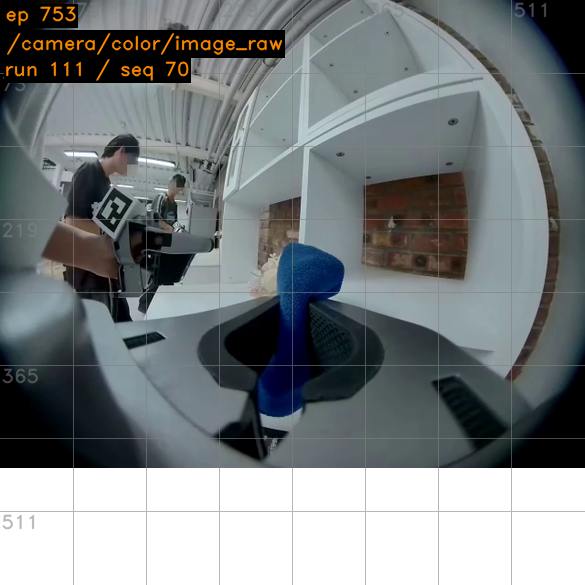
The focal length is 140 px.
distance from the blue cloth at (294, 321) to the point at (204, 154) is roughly 3592 mm
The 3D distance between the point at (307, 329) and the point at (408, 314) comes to 120 mm.
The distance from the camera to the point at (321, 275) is 101 mm.
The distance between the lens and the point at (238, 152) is 577 mm.
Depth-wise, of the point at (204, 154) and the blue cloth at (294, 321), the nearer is the blue cloth at (294, 321).
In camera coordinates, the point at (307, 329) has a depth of 90 mm.
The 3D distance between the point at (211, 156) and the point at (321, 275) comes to 3252 mm.
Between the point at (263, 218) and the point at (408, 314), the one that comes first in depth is the point at (408, 314).
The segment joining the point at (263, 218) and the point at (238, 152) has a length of 533 mm.
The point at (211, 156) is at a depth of 2377 mm.
